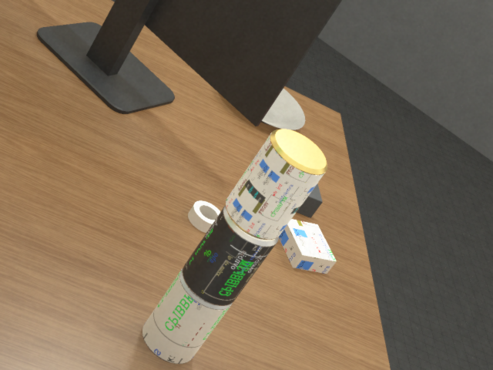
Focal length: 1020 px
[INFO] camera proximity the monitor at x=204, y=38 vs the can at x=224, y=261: The can
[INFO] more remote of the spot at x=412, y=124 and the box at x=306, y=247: The spot at x=412, y=124
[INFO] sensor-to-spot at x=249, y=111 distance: 160 centimetres
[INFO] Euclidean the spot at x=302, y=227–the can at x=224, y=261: 46 centimetres
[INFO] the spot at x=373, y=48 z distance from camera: 466 centimetres
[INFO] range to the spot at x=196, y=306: 121 centimetres
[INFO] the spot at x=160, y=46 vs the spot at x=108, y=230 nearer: The spot at x=108, y=230
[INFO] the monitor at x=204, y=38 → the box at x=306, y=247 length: 37 centimetres
